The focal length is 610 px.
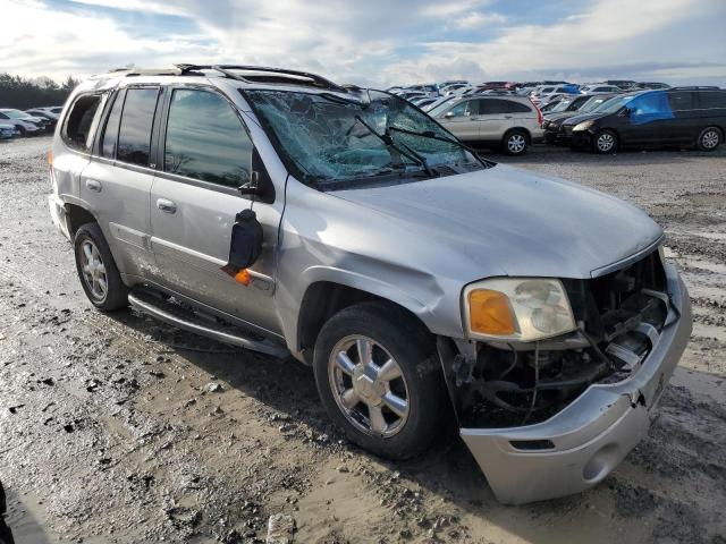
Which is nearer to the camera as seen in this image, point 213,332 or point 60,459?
point 60,459

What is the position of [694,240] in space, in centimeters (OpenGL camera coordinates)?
(370, 35, -676)

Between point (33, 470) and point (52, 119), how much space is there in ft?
120

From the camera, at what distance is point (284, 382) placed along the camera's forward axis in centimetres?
387

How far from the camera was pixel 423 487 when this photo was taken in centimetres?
282

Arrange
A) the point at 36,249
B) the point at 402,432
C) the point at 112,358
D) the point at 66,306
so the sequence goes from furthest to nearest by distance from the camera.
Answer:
the point at 36,249 → the point at 66,306 → the point at 112,358 → the point at 402,432

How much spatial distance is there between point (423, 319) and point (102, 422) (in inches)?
81.8

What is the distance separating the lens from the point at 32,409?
3643 mm

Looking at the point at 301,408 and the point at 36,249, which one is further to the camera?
the point at 36,249

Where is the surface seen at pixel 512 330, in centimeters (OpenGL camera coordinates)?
(60, -24, -244)

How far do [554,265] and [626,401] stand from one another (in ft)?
1.99

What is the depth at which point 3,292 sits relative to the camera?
574 centimetres

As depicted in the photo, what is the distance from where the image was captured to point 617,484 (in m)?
2.76

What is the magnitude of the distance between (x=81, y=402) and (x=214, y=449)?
1.08m

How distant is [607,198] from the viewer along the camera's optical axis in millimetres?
3471

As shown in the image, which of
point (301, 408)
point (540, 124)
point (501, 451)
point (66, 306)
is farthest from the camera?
point (540, 124)

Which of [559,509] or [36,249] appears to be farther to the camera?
[36,249]

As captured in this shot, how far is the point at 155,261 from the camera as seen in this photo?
4.05 metres

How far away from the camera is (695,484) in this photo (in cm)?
274

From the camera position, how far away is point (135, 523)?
8.69ft

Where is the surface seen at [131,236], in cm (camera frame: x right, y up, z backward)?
(-161, 25, -421)

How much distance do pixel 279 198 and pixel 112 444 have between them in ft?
5.21

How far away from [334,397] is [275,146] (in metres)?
1.37
